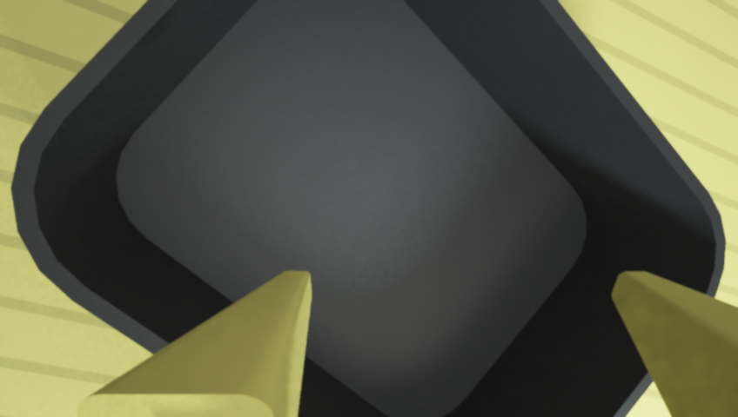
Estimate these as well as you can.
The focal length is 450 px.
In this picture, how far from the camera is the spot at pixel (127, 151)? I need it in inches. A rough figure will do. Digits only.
8
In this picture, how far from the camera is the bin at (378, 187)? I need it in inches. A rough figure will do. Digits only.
9
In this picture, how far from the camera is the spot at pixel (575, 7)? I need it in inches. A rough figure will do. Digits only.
10
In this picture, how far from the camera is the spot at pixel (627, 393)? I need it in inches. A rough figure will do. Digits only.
8
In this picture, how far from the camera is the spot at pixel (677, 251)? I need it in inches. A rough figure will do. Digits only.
9
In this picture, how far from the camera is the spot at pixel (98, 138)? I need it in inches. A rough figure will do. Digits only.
7
